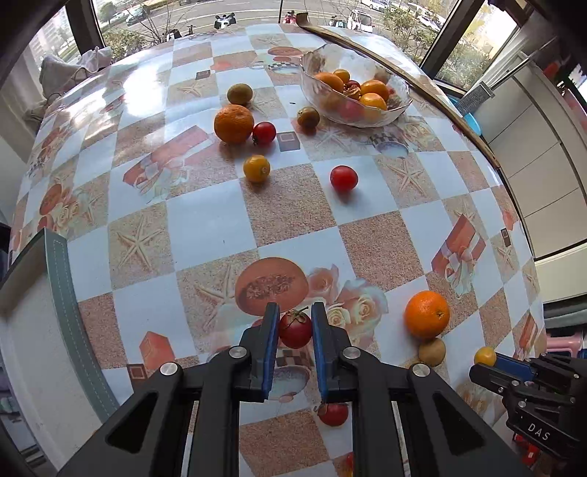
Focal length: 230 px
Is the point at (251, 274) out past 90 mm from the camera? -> Yes
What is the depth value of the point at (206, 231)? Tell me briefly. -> 166 mm.
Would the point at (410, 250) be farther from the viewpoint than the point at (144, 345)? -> Yes
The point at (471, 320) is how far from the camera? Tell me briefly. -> 176 mm or so.
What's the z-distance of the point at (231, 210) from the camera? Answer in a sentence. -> It's roughly 173 mm from the lens.
